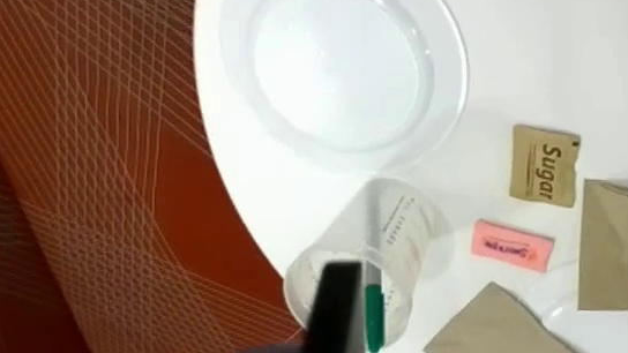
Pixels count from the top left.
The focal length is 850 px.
Q1. Suppose the pink packet at (511,245) stays put and the cup gets nudged toward it. Seen from the camera, does the cup slide right or left? Format: JSON
A1. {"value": "right"}

Q2. If the pink packet at (511,245) is pushed straight away from the cup, which way does the pink packet at (511,245) slide in the image, left or right? Format: JSON
A2. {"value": "right"}

Q3. If the sugar packet at (545,165) slid sideways at a constant speed, which way, left or right, would get it out of the photo sooner? Format: JSON
A3. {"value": "right"}

